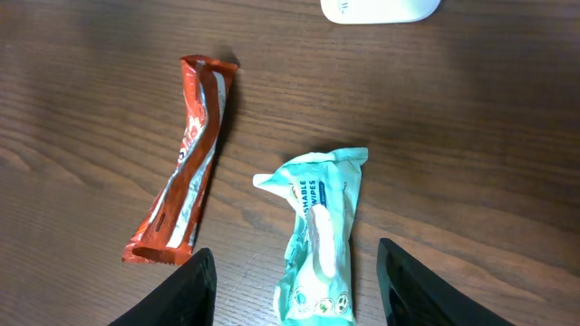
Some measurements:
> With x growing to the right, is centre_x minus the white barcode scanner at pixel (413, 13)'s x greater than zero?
no
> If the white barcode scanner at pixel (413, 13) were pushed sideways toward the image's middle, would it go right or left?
left
